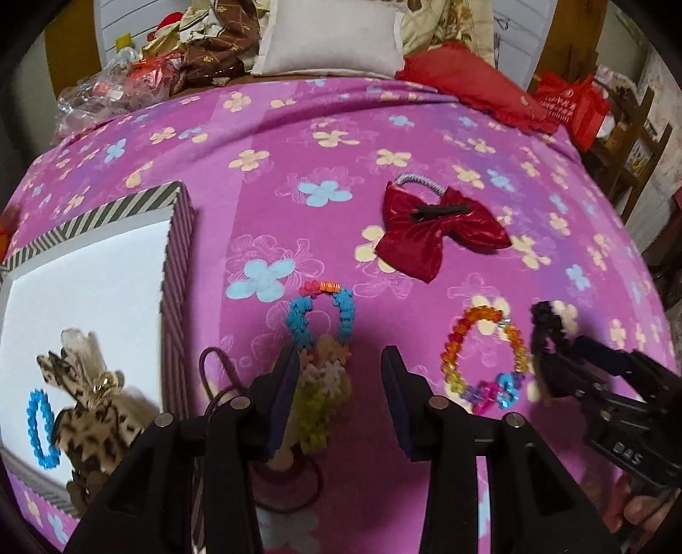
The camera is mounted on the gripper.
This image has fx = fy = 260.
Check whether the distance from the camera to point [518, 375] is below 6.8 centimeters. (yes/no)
No.

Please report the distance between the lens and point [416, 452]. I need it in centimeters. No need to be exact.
~6 centimeters.

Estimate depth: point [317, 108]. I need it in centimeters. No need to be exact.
~27 centimeters.

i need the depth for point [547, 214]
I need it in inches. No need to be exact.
~9 inches.

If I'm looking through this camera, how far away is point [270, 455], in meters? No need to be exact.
~0.06 meters.

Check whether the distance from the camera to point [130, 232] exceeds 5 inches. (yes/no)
Yes.

